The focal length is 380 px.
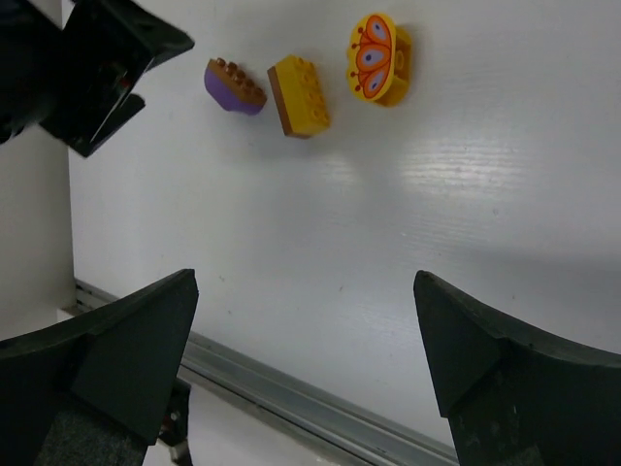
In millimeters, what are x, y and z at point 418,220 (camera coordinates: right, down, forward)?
(80, -8, 306)

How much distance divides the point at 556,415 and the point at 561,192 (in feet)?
0.756

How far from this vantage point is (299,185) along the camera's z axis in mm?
371

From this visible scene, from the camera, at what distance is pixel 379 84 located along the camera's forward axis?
0.922ft

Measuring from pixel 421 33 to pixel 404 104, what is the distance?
0.053m

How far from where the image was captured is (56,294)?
0.708m

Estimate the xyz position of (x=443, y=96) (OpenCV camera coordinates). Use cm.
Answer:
(9.4, -10.1, 28.6)

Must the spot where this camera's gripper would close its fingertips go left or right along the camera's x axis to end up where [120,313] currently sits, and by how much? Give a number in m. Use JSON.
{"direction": "left", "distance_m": 0.045}

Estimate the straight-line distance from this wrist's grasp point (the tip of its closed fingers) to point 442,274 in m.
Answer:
0.183

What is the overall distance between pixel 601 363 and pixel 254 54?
0.399 meters

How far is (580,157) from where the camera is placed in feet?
0.790

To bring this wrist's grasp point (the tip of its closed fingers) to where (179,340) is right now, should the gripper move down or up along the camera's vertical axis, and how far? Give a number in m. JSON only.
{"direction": "down", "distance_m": 0.019}

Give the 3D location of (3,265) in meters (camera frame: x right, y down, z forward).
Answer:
(-0.535, 0.060, 0.638)

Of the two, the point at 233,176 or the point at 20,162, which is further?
the point at 20,162

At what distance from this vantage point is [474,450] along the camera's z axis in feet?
0.301

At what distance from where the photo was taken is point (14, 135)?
220 millimetres

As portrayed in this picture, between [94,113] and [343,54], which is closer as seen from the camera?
[94,113]

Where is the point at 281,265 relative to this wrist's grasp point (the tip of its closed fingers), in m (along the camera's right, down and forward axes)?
(-0.032, 0.017, 0.245)

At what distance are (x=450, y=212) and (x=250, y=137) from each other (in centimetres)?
22.1

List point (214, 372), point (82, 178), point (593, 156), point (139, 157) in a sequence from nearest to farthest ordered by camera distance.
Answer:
point (593, 156) → point (214, 372) → point (139, 157) → point (82, 178)

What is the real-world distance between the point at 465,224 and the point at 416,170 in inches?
2.24

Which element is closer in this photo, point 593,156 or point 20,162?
point 593,156

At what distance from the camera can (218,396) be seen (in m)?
0.470

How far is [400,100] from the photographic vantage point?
305 mm

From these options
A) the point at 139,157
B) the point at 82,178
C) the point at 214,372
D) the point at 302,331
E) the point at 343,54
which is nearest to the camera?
the point at 343,54

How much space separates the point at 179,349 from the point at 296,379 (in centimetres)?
29.3

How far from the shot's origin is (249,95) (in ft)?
1.195
